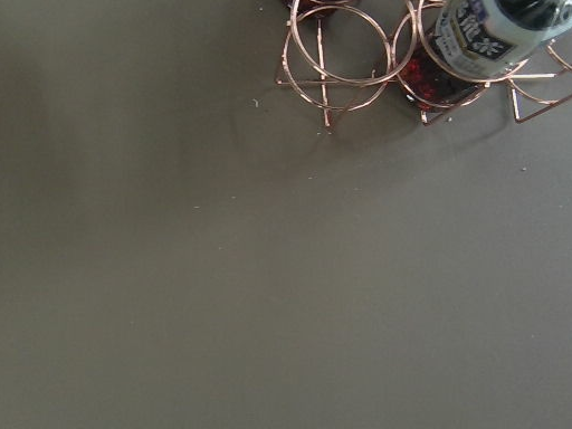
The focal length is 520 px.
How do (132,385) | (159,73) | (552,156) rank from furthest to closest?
1. (552,156)
2. (159,73)
3. (132,385)

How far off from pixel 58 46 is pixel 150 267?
20.4 centimetres

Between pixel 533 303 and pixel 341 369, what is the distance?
183 mm

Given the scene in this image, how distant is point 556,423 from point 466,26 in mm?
350

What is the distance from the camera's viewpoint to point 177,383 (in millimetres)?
420

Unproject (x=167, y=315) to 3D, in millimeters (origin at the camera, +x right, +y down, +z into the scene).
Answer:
(-97, 83, 424)

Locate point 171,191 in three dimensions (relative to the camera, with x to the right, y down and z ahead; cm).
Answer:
(-9.6, -1.9, 43.6)

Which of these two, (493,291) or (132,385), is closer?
(132,385)

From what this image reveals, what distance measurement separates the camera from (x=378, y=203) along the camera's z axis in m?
0.457

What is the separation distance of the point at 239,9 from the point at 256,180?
0.155 metres

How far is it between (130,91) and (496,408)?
1.364ft

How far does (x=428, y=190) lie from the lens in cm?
46.4

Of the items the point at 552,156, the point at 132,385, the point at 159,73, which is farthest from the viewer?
the point at 552,156

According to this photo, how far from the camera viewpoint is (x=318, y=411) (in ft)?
1.415

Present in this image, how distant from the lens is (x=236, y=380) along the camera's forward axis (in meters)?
0.425

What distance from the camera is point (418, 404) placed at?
0.442 meters

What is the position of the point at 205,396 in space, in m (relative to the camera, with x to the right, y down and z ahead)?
(-0.065, 0.147, 0.421)

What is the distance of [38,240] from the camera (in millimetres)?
419

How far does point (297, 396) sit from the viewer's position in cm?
43.0

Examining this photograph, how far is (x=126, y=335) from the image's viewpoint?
0.419 m

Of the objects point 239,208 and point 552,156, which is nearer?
point 239,208

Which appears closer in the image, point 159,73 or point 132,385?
point 132,385

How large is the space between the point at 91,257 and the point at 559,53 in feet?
1.518
